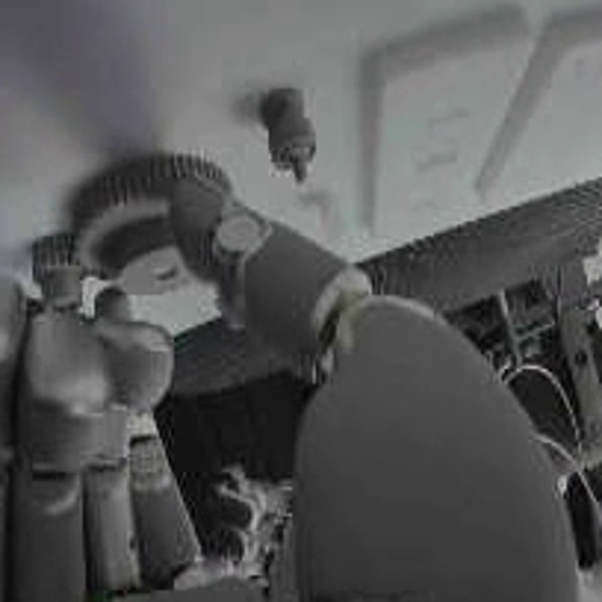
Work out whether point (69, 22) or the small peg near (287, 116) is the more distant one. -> Farther: the small peg near (287, 116)
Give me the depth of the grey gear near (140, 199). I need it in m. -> Roughly 0.11 metres.
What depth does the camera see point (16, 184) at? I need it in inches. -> 4 inches or so.
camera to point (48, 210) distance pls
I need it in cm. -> Roughly 11 centimetres from the viewpoint.
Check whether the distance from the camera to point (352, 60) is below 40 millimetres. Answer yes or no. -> No.
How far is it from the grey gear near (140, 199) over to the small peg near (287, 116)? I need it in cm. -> Around 5 centimetres, point to point.
